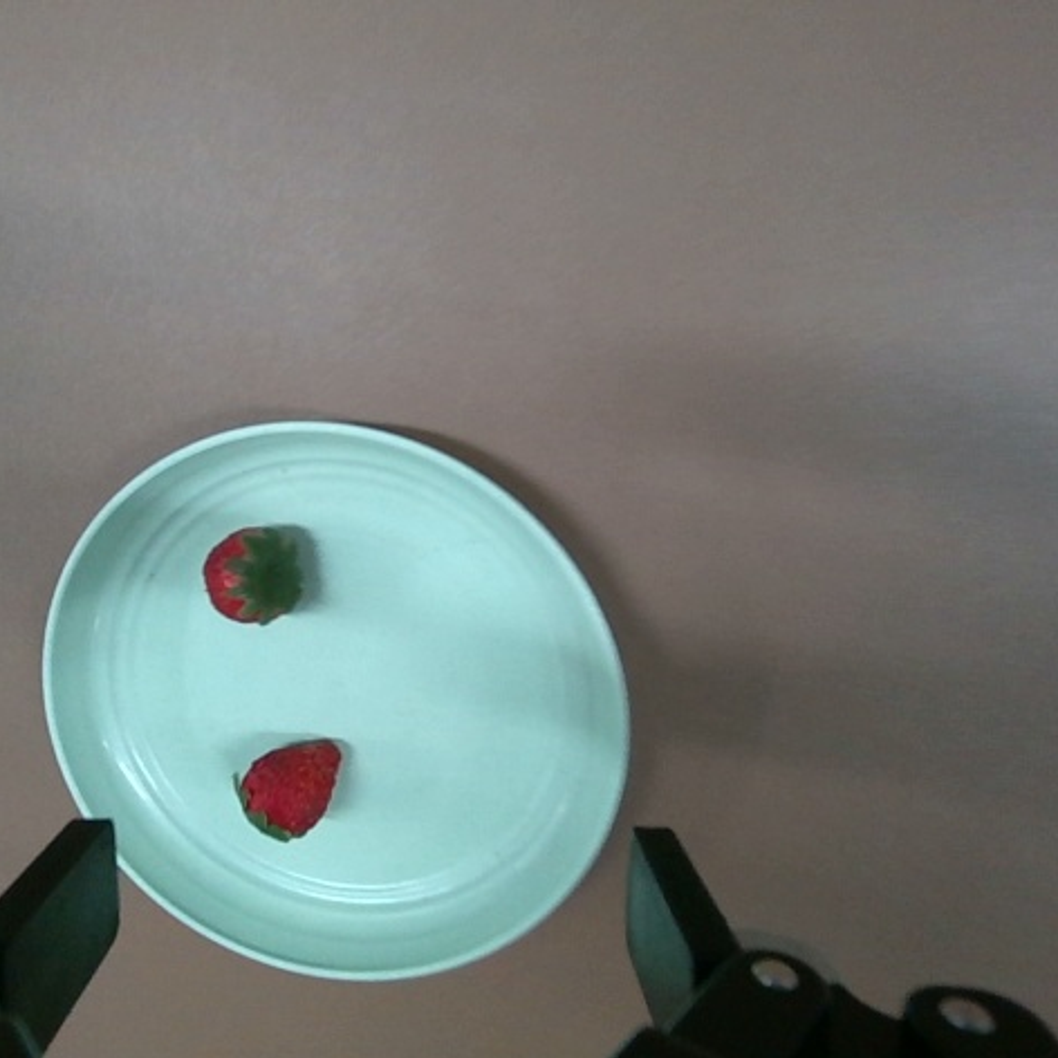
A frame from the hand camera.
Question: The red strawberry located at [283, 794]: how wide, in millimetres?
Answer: 38

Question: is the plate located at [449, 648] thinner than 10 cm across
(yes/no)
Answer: no

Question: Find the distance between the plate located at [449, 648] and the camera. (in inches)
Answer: 11.5

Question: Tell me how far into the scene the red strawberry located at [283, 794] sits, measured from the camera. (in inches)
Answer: 11.4

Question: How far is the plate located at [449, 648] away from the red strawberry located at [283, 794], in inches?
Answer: 2.9

